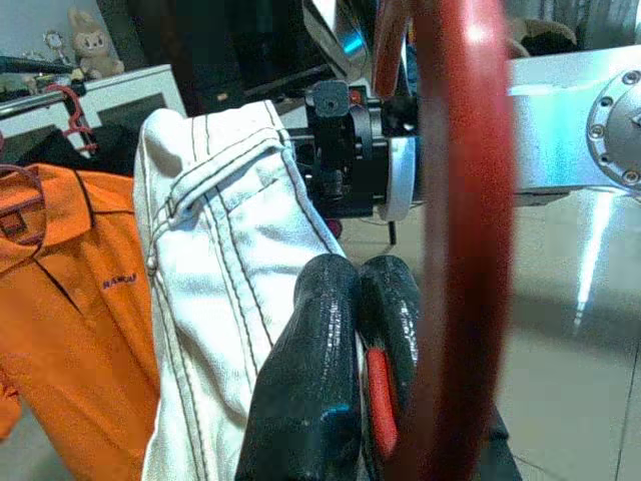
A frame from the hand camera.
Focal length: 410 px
Q1. From this vantage point, how far off is the spot at pixel (123, 390)?
A) 709 millimeters B) 1371 millimeters C) 367 millimeters D) 2651 millimeters
A1. A

Q2. Camera-wise, the spot at pixel (385, 383) or the spot at pixel (435, 43), which is closer?
A) the spot at pixel (435, 43) B) the spot at pixel (385, 383)
A2. A

Q3. closer one? the spot at pixel (325, 304) / the spot at pixel (619, 94)
A) the spot at pixel (619, 94) B) the spot at pixel (325, 304)
A3. B

Q4. What's the z-distance of the spot at pixel (359, 195) from the camera?
A) 217 millimeters B) 117 millimeters C) 63 millimeters D) 34 millimeters
A4. A

Q5. Report the depth value at the spot at pixel (123, 401).
A) 234 millimeters B) 714 millimeters C) 409 millimeters D) 134 millimeters
A5. B

Q6. How far is it from the spot at pixel (325, 304) over to the spot at pixel (123, 390)?
A) 2387 millimeters B) 1634 millimeters C) 766 millimeters D) 1119 millimeters
A6. C

